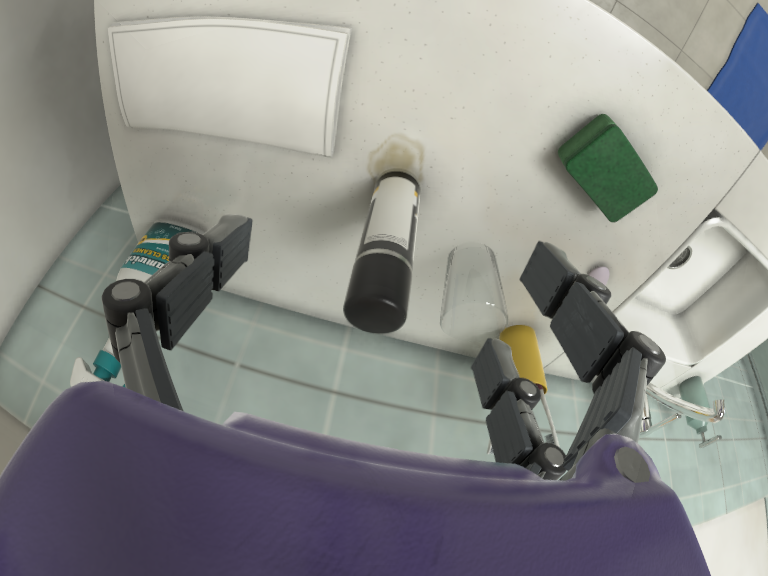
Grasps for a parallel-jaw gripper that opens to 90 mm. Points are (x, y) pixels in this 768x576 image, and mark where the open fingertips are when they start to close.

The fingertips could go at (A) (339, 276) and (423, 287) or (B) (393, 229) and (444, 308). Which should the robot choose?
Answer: A

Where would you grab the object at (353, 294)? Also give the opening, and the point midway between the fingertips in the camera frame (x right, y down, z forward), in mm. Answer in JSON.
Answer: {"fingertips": [[336, 276], [423, 292]], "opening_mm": 67, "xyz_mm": [-3, -3, 265]}

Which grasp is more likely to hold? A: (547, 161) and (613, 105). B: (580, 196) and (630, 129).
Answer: B

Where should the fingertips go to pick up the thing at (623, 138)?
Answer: [[574, 190], [638, 140]]

